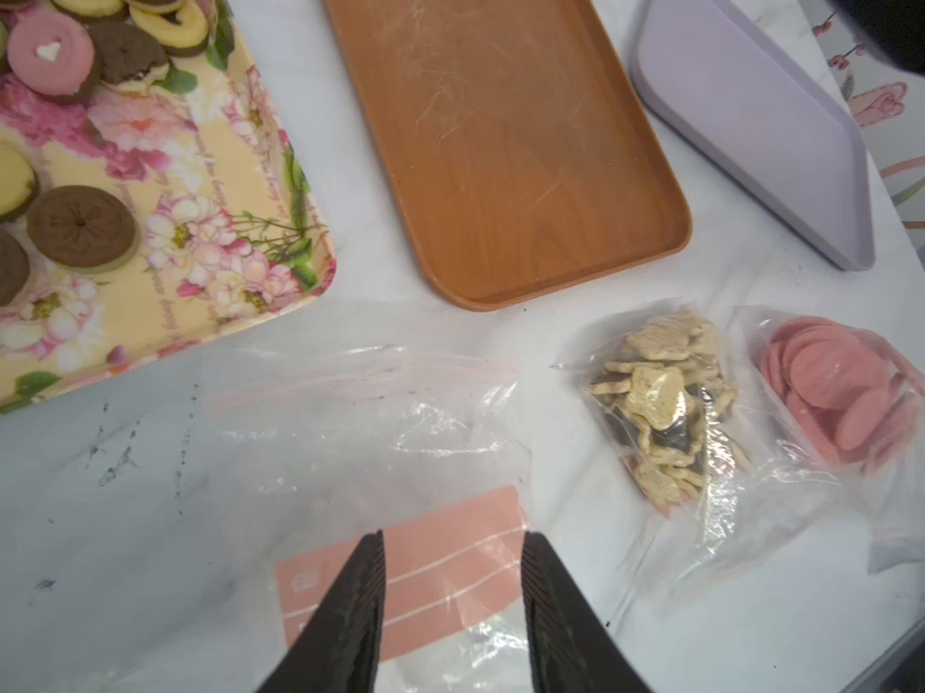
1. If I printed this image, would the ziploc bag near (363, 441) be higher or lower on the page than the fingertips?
higher
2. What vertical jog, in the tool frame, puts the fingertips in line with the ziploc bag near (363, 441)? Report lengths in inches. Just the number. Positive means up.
-1.1
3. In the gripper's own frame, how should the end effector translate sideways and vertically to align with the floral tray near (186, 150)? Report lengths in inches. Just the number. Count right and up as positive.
[-4.8, 3.1]
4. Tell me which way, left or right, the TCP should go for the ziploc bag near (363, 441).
left
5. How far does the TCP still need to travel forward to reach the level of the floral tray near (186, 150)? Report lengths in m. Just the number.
0.131
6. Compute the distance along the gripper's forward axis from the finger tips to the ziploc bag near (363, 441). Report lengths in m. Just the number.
0.073
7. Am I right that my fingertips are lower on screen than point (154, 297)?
yes
